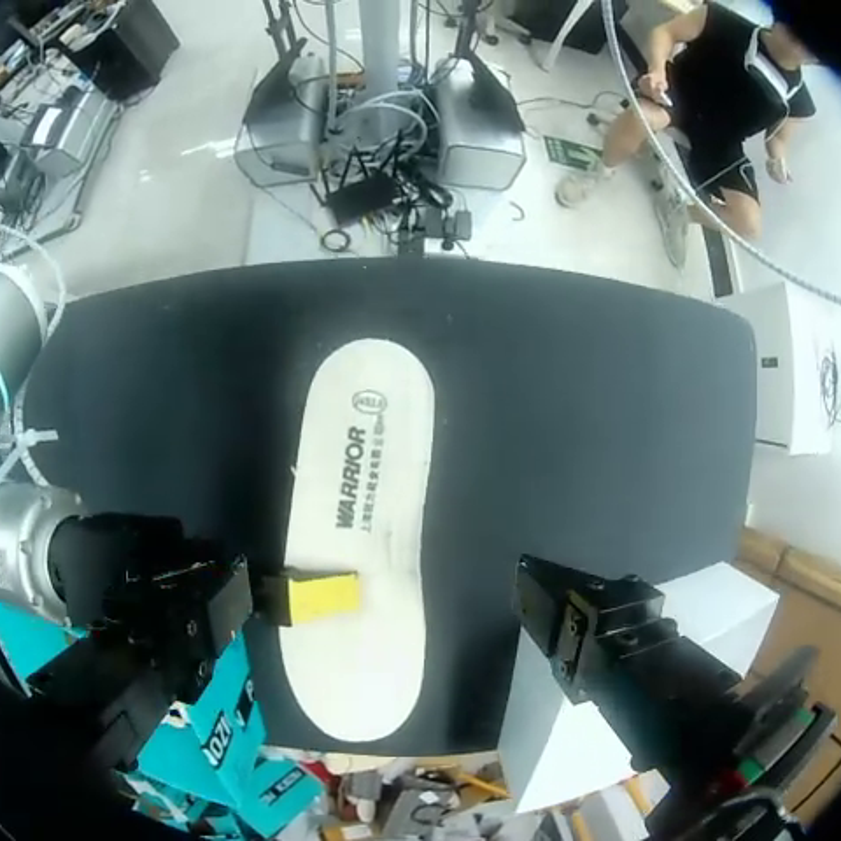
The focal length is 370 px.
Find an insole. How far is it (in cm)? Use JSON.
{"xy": [353, 664], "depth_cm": 18.4}
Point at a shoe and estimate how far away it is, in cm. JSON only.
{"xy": [573, 188], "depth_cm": 96.2}
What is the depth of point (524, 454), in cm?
36.2
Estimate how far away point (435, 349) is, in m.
0.351
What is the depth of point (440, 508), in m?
0.369
